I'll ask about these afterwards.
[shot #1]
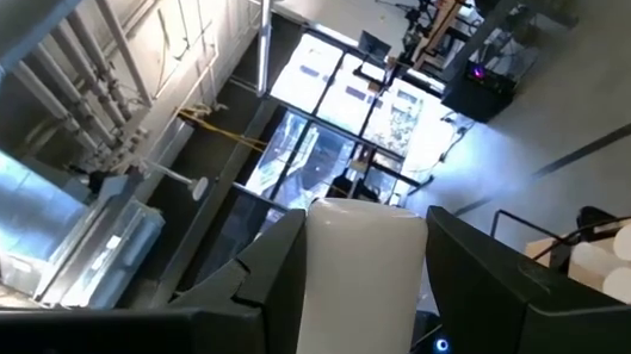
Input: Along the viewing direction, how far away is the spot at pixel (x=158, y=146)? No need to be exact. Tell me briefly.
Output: The camera is 4.3 m from the spot at pixel (x=158, y=146).
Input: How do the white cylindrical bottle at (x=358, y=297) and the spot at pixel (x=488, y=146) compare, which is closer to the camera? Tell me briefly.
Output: The white cylindrical bottle at (x=358, y=297), I think.
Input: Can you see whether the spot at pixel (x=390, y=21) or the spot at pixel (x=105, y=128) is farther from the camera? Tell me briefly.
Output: The spot at pixel (x=390, y=21) is further.
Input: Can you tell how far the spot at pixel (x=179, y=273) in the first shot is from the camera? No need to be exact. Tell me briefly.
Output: About 4.5 m from the camera.
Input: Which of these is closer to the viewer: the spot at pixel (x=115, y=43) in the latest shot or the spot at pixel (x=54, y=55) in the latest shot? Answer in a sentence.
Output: The spot at pixel (x=54, y=55) in the latest shot is the nearer one.
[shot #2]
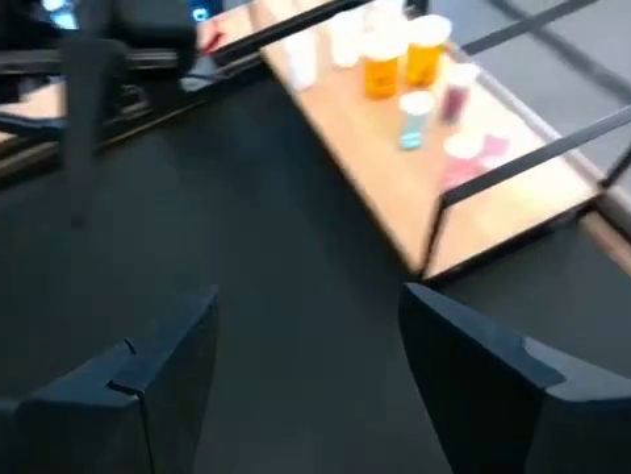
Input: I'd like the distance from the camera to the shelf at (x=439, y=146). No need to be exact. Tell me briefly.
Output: 0.5 m from the camera.
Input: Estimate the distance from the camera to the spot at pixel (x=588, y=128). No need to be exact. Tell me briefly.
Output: It's about 0.3 m away.
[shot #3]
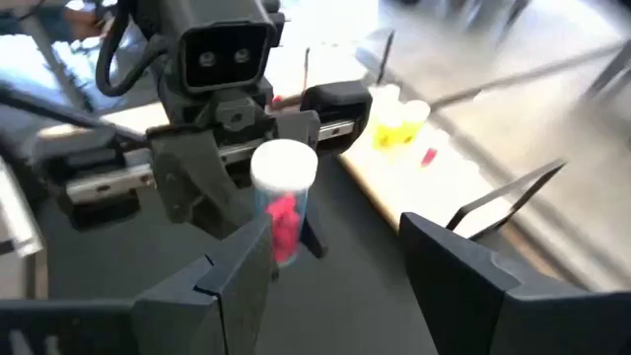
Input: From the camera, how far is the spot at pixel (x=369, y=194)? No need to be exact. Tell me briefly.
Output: It's 0.6 m away.
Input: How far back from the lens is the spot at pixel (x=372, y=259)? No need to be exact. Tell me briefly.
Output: It's 0.5 m away.
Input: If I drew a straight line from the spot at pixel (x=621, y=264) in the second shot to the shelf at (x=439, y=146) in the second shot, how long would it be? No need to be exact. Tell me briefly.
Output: About 0.2 m apart.
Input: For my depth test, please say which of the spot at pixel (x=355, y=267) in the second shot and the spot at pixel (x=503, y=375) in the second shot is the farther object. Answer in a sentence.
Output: The spot at pixel (x=355, y=267) in the second shot is the more distant one.
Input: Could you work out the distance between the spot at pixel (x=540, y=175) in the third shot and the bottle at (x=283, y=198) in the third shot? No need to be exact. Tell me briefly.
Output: Estimated: 0.4 m.
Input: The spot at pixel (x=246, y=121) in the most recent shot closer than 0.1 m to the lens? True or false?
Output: False.
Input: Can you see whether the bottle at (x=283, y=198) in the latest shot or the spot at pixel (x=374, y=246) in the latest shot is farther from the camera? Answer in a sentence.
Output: The spot at pixel (x=374, y=246) in the latest shot is the more distant one.
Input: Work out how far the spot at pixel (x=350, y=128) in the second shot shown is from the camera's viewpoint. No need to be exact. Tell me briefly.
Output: Roughly 0.5 m.
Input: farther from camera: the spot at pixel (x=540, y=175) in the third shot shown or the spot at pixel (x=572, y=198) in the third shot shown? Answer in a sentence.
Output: The spot at pixel (x=572, y=198) in the third shot shown is the farther one.
